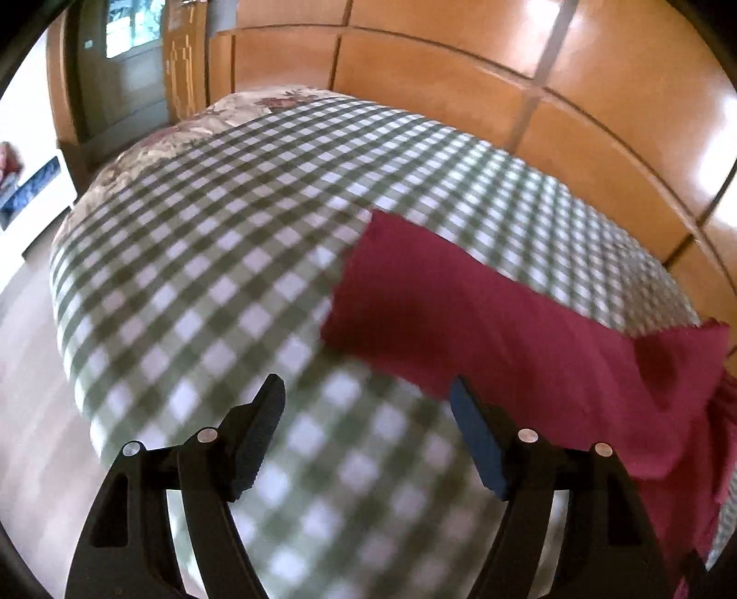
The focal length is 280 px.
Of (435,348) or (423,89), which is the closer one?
(435,348)

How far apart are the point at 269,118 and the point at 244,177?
156mm

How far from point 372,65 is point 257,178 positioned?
41.4cm

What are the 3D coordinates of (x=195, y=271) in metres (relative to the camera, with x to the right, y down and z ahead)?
(-0.114, -0.021, 0.158)

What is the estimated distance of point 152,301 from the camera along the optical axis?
139mm

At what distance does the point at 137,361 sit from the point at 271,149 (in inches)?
9.54

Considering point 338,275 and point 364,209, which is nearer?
point 338,275

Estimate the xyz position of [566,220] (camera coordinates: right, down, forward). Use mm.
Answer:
(257, -107, 287)

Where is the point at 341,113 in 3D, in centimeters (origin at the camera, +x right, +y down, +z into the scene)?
(-4.0, -27.0, 33.3)

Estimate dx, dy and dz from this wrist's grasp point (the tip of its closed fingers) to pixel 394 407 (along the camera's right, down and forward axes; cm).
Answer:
(1.3, 1.9, 0.7)

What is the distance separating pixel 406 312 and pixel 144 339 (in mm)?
162

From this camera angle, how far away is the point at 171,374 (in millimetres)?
120

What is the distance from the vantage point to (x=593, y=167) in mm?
326

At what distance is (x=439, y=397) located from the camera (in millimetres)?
145

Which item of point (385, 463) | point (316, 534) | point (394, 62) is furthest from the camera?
point (394, 62)

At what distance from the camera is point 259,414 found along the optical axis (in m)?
0.084

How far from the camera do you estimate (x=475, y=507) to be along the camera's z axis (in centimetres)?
11.1

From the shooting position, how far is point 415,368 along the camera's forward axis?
15.2 centimetres

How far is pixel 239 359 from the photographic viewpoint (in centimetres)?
13.5

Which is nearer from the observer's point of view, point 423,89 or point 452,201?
point 452,201

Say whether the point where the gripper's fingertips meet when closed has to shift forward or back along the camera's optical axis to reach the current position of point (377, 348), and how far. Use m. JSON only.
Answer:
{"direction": "forward", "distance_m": 0.024}

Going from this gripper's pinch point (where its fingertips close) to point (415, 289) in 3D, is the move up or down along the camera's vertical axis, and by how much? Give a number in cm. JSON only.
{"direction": "up", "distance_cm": 4.3}

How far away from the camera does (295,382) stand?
135mm

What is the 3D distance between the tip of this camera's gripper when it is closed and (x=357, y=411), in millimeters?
21

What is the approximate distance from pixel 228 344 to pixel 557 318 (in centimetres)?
23.2

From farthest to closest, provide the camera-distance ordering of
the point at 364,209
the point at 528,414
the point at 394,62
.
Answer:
the point at 394,62, the point at 364,209, the point at 528,414
